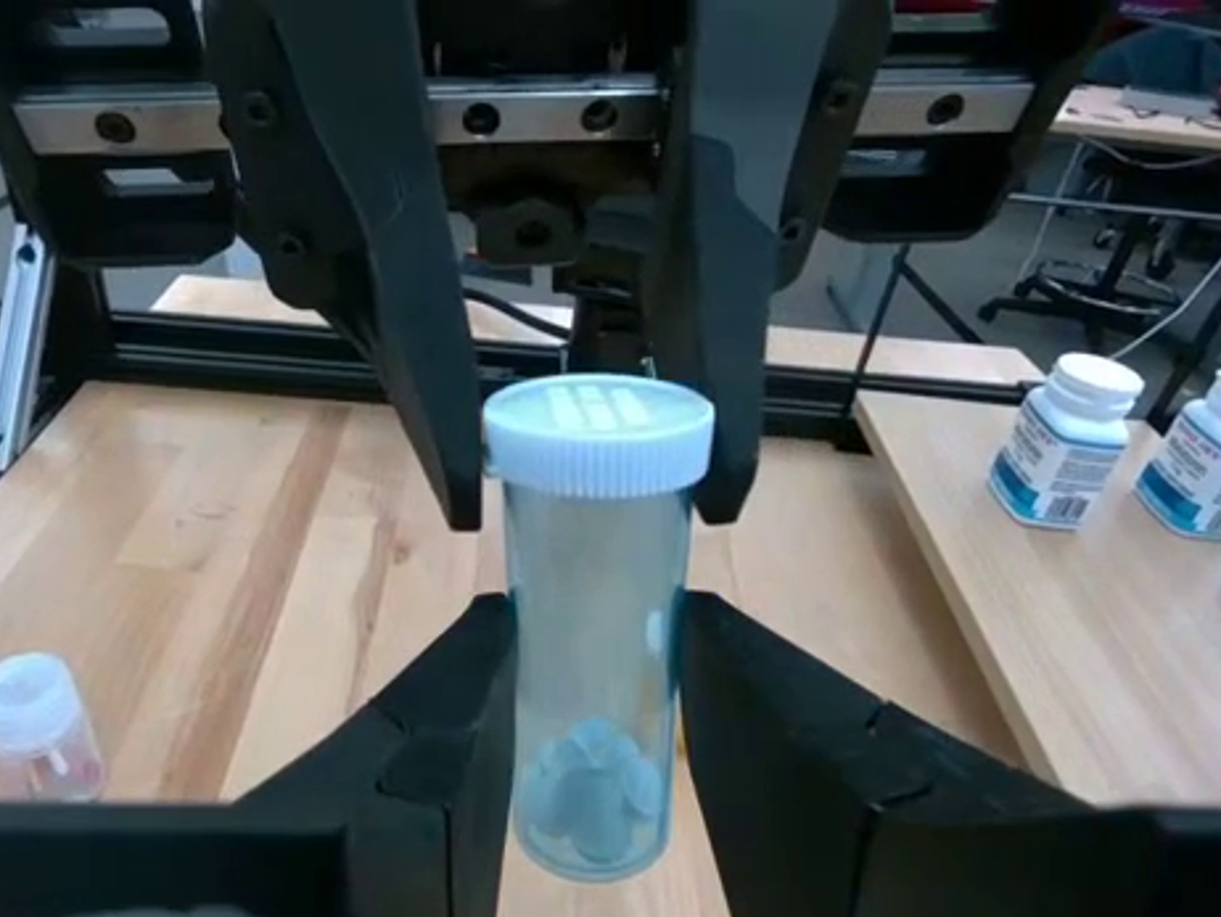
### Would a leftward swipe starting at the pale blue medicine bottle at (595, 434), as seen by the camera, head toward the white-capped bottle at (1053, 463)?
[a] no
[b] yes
a

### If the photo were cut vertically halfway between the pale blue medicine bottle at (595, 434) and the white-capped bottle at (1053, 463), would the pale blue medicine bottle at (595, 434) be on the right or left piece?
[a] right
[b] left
b

